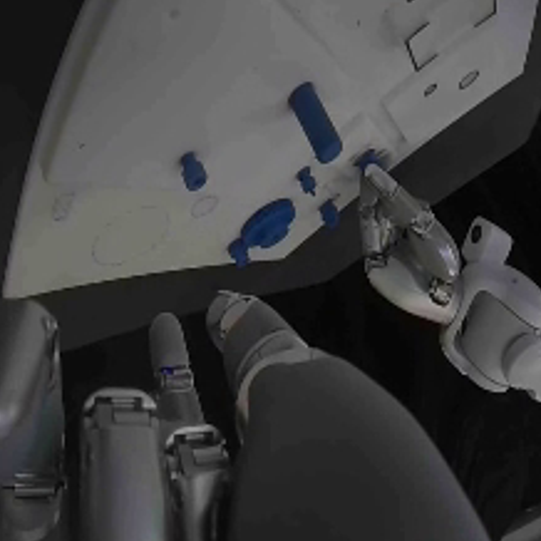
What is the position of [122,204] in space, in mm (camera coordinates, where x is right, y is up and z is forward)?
(-95, 38, 207)

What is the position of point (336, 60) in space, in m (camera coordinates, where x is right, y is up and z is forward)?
(0.042, 0.109, 0.205)

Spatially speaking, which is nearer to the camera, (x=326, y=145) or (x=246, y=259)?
(x=326, y=145)

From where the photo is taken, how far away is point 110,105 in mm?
130

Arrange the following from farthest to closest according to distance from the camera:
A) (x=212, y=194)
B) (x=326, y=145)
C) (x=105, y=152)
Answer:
(x=212, y=194)
(x=326, y=145)
(x=105, y=152)

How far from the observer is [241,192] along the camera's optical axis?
0.932ft

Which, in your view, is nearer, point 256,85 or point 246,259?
point 256,85

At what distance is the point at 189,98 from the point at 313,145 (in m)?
0.070

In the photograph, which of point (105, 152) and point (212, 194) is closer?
point (105, 152)

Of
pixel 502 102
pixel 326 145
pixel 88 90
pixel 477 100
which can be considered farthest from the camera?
pixel 502 102

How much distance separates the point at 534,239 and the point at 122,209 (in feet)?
5.510

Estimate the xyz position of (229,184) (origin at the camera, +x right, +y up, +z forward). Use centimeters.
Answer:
(-3.0, 5.3, 25.5)

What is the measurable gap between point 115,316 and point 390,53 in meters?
0.329

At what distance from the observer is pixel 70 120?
12.2 cm

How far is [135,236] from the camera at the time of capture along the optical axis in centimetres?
24.4

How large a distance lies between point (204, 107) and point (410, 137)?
260 millimetres

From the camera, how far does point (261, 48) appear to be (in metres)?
0.154

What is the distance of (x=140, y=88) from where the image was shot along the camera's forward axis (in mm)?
133

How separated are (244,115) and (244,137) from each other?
18 millimetres

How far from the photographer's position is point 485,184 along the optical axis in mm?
1313

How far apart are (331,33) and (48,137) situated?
0.154 meters

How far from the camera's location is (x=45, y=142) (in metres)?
0.135

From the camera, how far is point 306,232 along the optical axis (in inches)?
18.49
